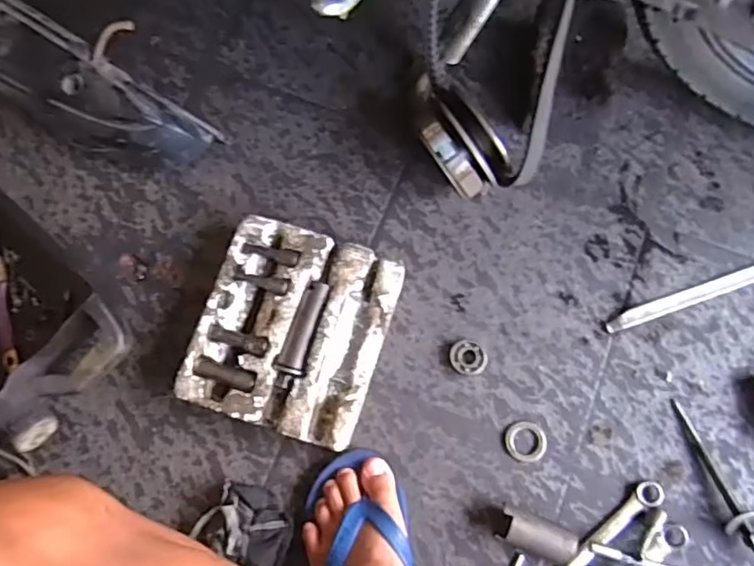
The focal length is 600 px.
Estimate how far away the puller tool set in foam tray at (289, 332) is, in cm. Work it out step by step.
Edge pixels: (325, 234), (258, 425)
Physical size ~ 22.3 cm
Size in the image = sqrt((325 - 258)**2 + (425 - 234)**2) = 202 px
Depth = focal length * physical size / size in the image = 600 * 22.3 / 202 = 66.2 cm
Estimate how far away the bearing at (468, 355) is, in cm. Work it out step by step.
Edge pixels: (448, 357), (488, 357)
Physical size ~ 4.4 cm
Size in the image = 488 - 448 = 40 px
Depth = focal length * physical size / size in the image = 600 * 4.4 / 40 = 66.0 cm
